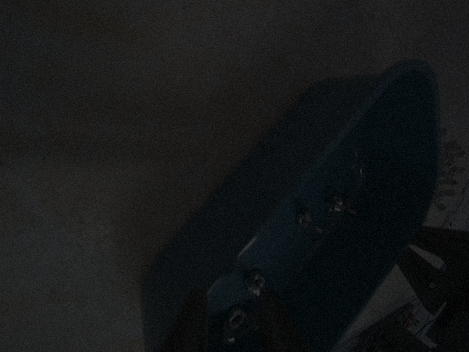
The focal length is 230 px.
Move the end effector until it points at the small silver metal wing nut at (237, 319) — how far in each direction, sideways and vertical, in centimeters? right: 1.1; down: 12.9
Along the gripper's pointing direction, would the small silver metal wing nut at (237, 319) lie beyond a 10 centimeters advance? no
